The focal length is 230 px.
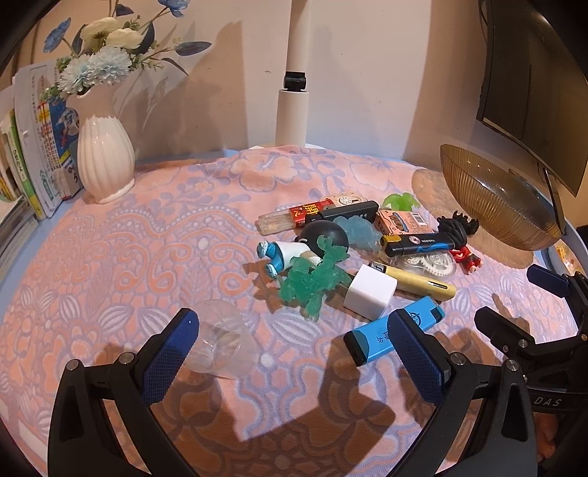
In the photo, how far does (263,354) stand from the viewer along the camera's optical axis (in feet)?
0.41

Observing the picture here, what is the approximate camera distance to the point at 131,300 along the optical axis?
0.460ft

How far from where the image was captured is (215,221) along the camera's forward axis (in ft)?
0.71

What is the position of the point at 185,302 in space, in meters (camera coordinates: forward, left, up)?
(0.147, 0.077, -0.042)

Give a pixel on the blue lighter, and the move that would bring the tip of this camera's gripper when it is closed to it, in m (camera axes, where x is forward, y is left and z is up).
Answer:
(375,337), offset (-0.006, -0.052, -0.023)

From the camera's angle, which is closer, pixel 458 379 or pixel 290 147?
pixel 458 379

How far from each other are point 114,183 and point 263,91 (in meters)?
0.29

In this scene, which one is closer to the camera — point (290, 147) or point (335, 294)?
point (335, 294)

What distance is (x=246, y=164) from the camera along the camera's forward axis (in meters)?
0.28

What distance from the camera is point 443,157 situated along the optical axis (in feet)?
0.85

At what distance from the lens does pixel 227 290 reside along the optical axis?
15.9cm

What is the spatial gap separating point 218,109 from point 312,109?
6.84 inches

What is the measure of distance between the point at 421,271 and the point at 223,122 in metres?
0.40

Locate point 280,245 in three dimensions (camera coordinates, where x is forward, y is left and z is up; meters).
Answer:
(0.151, 0.008, 0.000)

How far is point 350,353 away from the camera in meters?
0.13

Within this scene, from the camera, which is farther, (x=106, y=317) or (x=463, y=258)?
(x=463, y=258)

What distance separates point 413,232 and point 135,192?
0.34 meters

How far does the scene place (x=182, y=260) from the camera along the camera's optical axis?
0.18 metres
